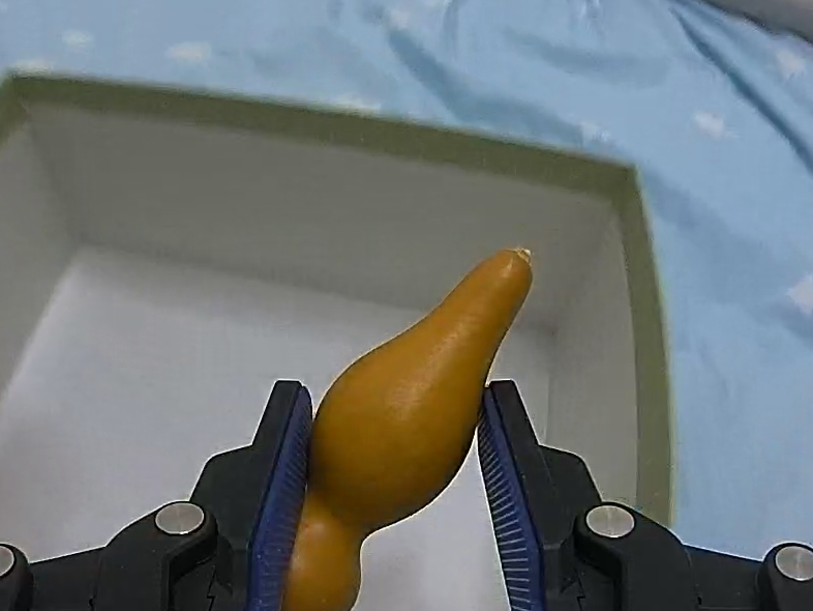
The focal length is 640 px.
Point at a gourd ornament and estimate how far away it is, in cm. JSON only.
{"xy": [405, 414], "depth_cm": 10.1}
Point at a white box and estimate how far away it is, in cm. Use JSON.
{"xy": [230, 123], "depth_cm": 21.2}
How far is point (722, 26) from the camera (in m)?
0.464
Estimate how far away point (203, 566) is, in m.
0.068
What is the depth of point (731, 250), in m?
0.301
